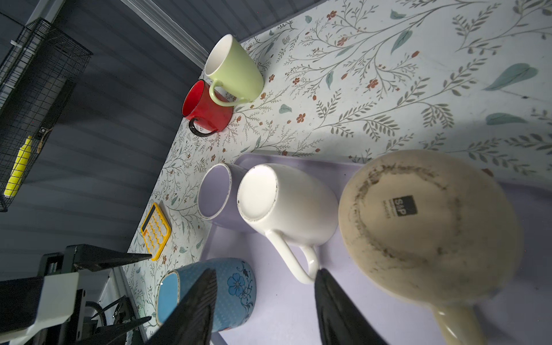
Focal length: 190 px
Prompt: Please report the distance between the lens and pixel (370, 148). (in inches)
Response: Around 9.1 inches

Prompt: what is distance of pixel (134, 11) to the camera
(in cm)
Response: Around 60.8 centimeters

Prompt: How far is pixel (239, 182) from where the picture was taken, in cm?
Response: Around 24.5 centimeters

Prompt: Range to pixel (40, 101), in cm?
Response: Around 48.0 centimeters

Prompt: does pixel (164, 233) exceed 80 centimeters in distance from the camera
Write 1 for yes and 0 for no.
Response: 0

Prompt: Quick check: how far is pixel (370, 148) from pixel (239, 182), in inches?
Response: Around 6.4 inches

